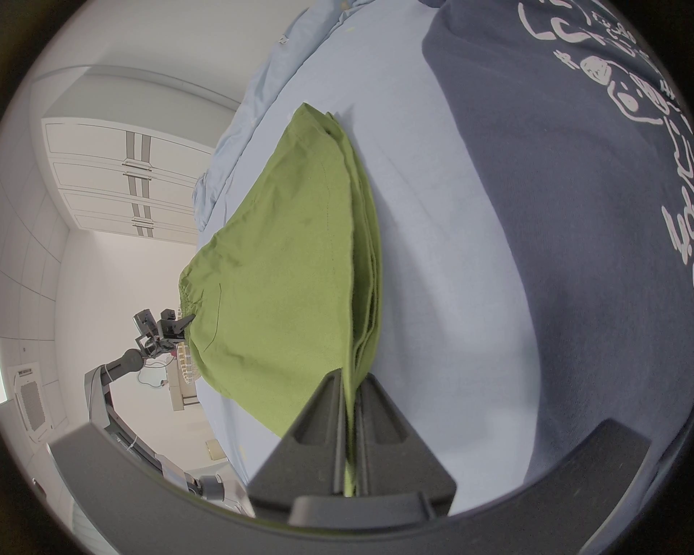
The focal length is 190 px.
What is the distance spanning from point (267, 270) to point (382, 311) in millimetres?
116

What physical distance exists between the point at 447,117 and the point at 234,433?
0.546 m

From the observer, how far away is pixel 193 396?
7.370 ft

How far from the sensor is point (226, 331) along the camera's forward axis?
0.218 metres

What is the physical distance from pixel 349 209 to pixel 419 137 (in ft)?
0.196

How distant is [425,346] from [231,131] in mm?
723

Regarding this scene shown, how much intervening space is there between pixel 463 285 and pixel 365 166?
0.096 m

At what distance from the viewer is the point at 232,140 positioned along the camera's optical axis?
1.476ft

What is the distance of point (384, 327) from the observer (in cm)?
9.3

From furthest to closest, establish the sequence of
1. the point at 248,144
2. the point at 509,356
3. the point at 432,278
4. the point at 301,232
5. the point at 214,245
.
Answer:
1. the point at 248,144
2. the point at 214,245
3. the point at 301,232
4. the point at 432,278
5. the point at 509,356

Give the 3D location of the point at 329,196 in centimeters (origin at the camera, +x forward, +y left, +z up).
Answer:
(11.7, 1.1, 5.4)

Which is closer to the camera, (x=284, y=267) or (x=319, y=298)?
(x=319, y=298)

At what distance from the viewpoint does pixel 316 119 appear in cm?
12.2

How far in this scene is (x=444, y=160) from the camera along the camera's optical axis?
78 mm

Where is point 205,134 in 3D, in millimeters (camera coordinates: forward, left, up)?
(814, 889, 896)

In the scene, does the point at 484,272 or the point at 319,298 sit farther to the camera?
the point at 319,298

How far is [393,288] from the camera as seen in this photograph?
0.093 metres

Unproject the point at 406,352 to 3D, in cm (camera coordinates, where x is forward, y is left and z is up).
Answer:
(8.4, -2.9, -3.6)

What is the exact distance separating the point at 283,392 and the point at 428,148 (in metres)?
0.186

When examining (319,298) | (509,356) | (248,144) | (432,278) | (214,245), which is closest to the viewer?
(509,356)

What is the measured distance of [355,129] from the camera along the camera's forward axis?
0.124m

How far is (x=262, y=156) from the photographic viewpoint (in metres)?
0.276

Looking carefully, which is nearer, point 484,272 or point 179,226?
point 484,272
